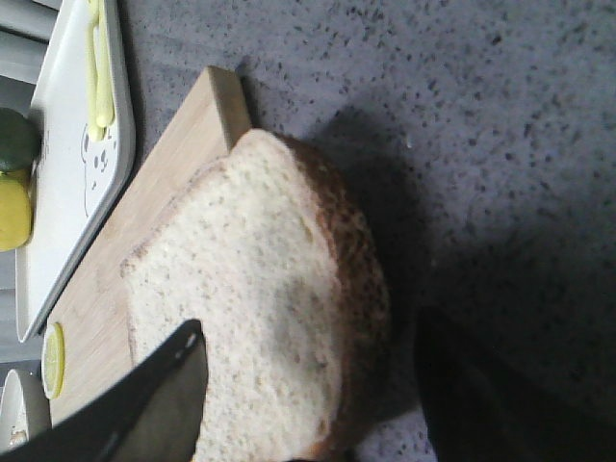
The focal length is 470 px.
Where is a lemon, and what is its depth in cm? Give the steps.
Position in the image: (52, 365)
Opposite edges: (52, 323), (52, 397)
Size in the image = 397 - 323 = 74 px
Real size ~ 5.6 cm
Depth = focal length * real size / size in the image = 470 * 5.6 / 74 = 35.6 cm
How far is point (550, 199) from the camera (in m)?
0.11
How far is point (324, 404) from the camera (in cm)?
11.6
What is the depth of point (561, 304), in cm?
10.6
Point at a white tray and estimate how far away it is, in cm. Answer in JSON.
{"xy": [78, 182], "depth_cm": 42.4}
